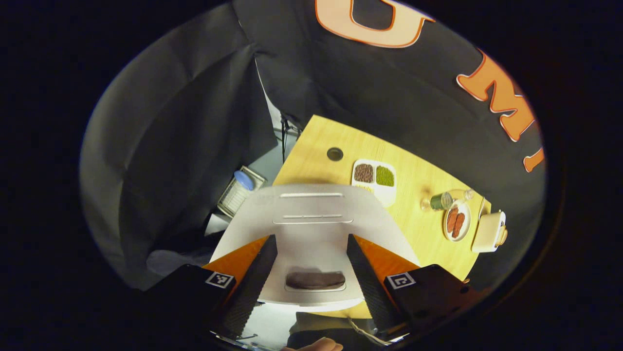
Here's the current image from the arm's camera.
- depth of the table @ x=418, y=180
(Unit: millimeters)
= 478
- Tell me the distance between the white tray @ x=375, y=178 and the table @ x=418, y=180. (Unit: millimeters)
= 193
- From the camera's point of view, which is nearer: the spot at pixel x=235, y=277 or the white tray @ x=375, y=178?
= spot at pixel x=235, y=277
